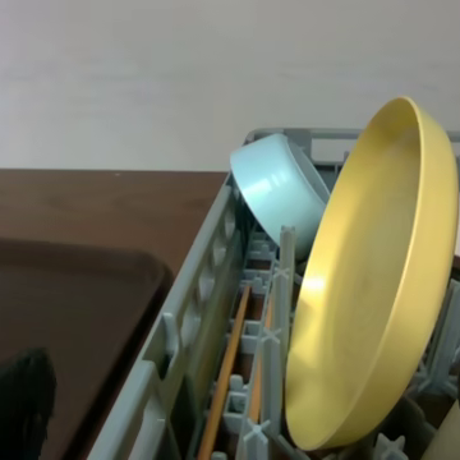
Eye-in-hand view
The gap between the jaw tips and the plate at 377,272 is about 17 centimetres.
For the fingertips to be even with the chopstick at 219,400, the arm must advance 12 centimetres.
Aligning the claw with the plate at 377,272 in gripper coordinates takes 7 centimetres right and 5 centimetres down.
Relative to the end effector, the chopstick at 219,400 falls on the left.
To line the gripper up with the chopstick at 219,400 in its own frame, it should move 2 centimetres left and 14 centimetres down.
